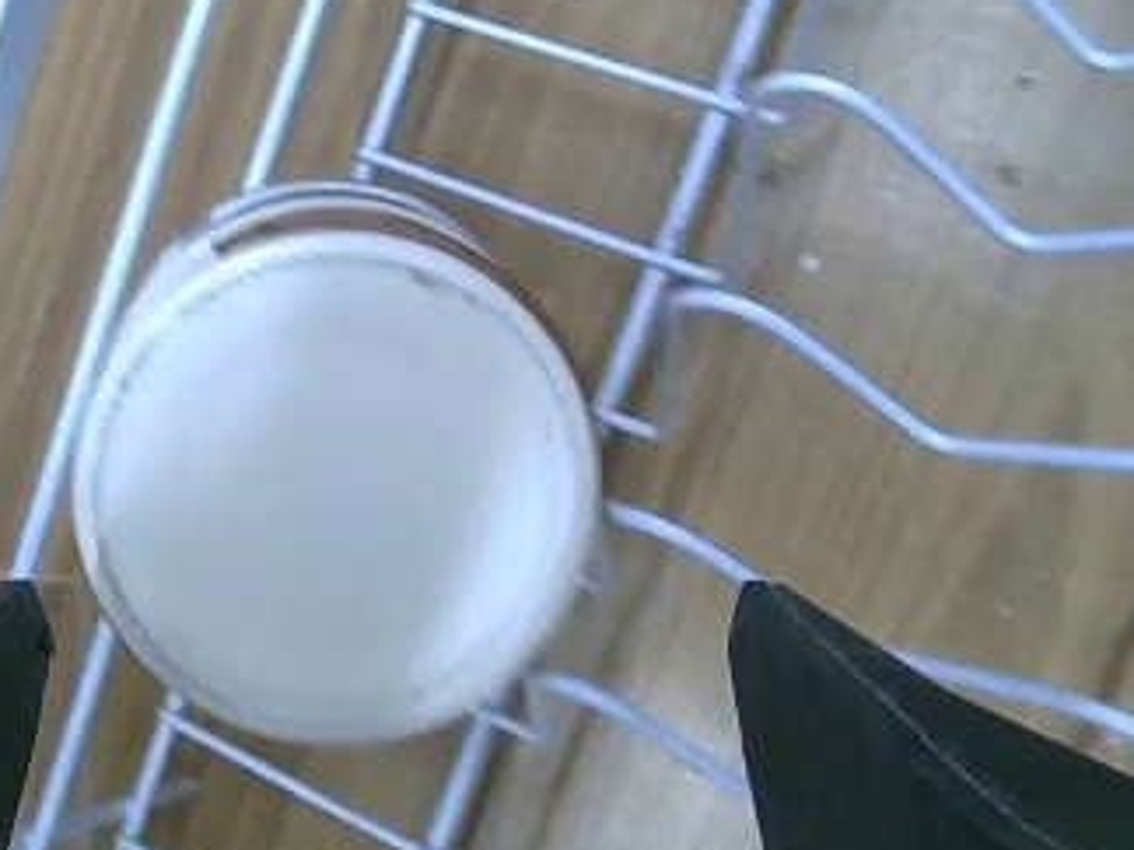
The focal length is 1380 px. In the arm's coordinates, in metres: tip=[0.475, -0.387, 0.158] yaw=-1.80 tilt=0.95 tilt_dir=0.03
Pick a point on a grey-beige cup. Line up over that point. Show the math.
Grey-beige cup: pixel (337, 463)
Where the gripper would land: (430, 605)
Gap right in the image ≈ -0.010 m
Gap up in the image ≈ 0.017 m
Image right, in the arm's axes = (cos(yaw), sin(yaw)) = (cos(-1.80), sin(-1.80)) = (-0.227, -0.974)
Image up, in the arm's axes = (-sin(yaw), cos(yaw)) = (0.974, -0.227)
Move = gap right · image right + gap up · image up = -0.010 · (-0.227, -0.974) + 0.017 · (0.974, -0.227) = (0.019, 0.006) m
Goal = tip + move = (0.475, -0.387) + (0.019, 0.006) = (0.494, -0.381) m
Length of the move = √(0.019² + 0.006²) = 0.01992 m
Lined up already (within 0.02 m)? 0.01992 < 0.02, so yes
